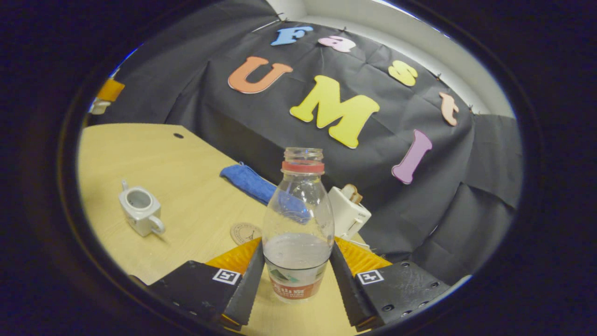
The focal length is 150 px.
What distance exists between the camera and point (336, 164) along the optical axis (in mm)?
651

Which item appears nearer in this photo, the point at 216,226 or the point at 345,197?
the point at 216,226

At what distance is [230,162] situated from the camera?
0.65 m

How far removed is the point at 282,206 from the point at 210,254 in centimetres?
21.0

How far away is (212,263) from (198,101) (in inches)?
39.77

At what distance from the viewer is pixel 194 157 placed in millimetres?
485

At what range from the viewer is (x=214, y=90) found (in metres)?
0.65

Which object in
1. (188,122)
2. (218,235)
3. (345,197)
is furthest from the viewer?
(188,122)

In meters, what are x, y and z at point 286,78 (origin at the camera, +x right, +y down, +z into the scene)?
(-0.077, -0.571, 0.656)

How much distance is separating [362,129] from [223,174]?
0.62 m

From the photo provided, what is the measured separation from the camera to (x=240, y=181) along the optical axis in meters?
0.46

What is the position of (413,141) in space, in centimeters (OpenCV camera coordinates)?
(55.8, -17.0, 57.0)

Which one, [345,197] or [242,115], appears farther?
[242,115]

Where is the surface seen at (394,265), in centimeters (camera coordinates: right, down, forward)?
(6.3, 7.1, 6.5)

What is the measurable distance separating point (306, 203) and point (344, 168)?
0.58 m

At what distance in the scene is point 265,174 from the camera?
71.2 cm

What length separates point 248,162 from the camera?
70.7 centimetres

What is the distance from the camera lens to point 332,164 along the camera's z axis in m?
0.65

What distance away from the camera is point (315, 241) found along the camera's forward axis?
0.323 feet

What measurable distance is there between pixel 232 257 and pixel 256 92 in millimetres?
808

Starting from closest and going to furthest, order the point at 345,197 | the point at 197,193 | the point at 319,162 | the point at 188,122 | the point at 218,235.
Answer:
1. the point at 319,162
2. the point at 218,235
3. the point at 197,193
4. the point at 345,197
5. the point at 188,122

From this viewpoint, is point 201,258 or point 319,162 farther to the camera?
point 201,258

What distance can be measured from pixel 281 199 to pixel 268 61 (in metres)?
0.96
